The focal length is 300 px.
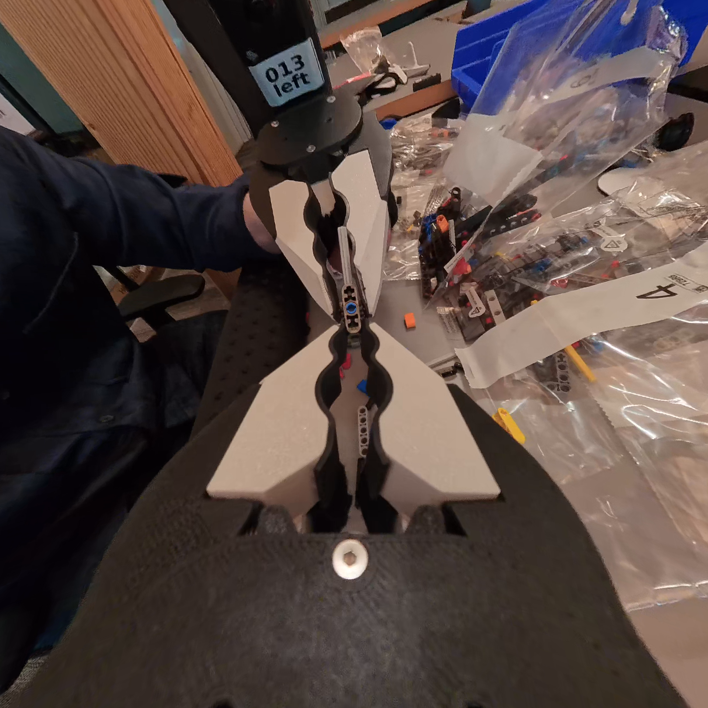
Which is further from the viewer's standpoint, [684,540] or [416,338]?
[416,338]

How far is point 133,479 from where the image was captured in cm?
34.2

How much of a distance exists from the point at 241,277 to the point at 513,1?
4.369ft

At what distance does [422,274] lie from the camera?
11.18 inches

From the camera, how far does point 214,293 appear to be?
5.899 ft

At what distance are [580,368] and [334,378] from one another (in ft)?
0.60

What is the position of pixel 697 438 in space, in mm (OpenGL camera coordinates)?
(182, -45, -158)

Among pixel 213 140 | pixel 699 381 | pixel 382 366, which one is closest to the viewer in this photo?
pixel 382 366

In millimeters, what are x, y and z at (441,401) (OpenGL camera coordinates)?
(26, -14, -88)

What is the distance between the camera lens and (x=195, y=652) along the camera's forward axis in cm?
4.0

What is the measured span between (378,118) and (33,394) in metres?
0.75

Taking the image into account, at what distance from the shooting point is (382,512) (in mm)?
186

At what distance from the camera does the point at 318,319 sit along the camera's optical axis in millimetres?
319

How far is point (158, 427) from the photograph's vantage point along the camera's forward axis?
0.38m

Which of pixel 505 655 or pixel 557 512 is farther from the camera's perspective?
pixel 557 512

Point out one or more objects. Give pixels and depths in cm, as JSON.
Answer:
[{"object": "light grey Lego beam", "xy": [346, 264], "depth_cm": 15.4}, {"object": "blue pin", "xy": [351, 307], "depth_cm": 14.2}]

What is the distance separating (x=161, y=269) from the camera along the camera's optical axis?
2.12 meters

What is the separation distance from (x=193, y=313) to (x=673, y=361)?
1921 millimetres
